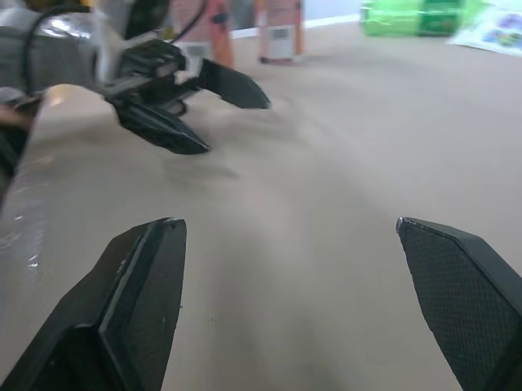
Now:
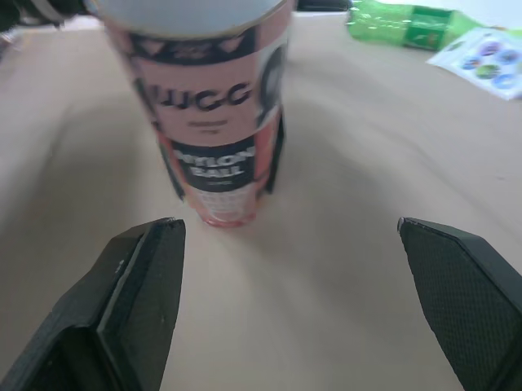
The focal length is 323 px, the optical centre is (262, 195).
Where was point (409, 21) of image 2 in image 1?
[422, 12]
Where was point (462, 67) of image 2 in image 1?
[484, 40]
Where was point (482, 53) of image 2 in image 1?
[501, 25]
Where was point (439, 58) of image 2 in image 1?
[457, 37]
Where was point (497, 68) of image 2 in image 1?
[521, 34]
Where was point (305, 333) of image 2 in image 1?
hidden
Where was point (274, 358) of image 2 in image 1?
hidden
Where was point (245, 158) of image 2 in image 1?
moved
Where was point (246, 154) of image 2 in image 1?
moved
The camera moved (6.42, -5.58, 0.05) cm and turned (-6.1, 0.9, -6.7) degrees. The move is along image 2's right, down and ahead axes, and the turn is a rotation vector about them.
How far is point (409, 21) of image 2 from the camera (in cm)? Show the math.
Same point in image 1: (422, 12)
Lens distortion: small
With the camera's turn undone = (422, 12) rotated by (6.1, -0.9, 6.7) degrees = (450, -13)
Disparity in x = 450 - 409 = 41 px
Pixels from centre = 450 - 262 = 188 px
Depth = (focal length · move right - pixels from centre · move ahead) / disparity = (323 · 6.42 - 188 · 0.05) / 41 = (2073.66 - 9.4) / 41 = 2064.26 / 41 = 50.3 cm
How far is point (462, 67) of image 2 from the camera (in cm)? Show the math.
Same point in image 1: (484, 40)
Lens distortion: small
With the camera's turn undone = (484, 40) rotated by (6.1, -0.9, 6.7) degrees = (508, 26)
Disparity in x = 508 - 462 = 46 px
Pixels from centre = 508 - 262 = 246 px
Depth = (focal length · move right - pixels from centre · move ahead) / disparity = (323 · 6.42 - 246 · 0.05) / 46 = (2073.66 - 12.3) / 46 = 2061.36 / 46 = 44.8 cm
